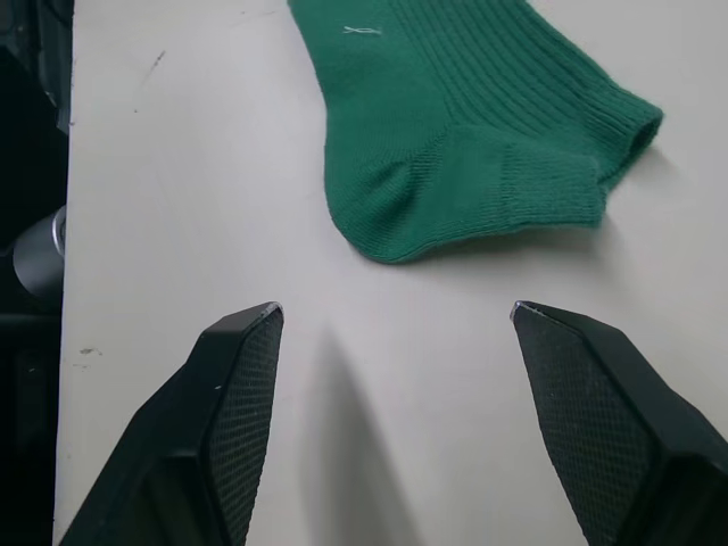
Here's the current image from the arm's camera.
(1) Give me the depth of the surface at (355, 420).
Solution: 0.125 m
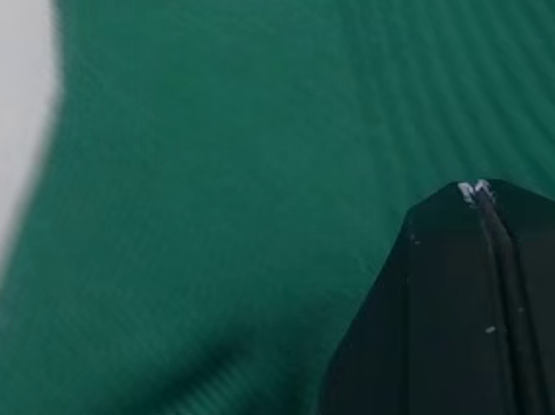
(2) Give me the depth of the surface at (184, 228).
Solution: 0.096 m
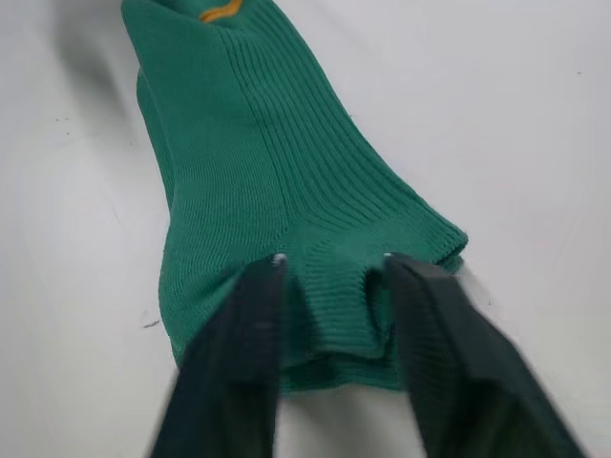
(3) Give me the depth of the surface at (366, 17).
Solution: 0.208 m
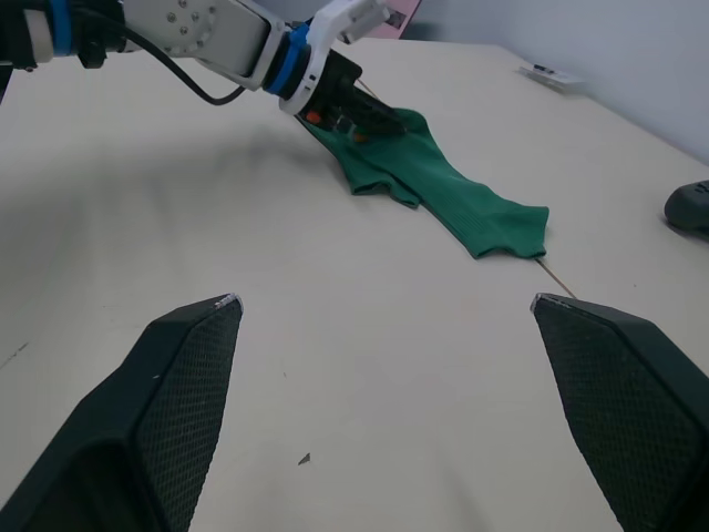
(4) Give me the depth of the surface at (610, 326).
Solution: 0.075 m
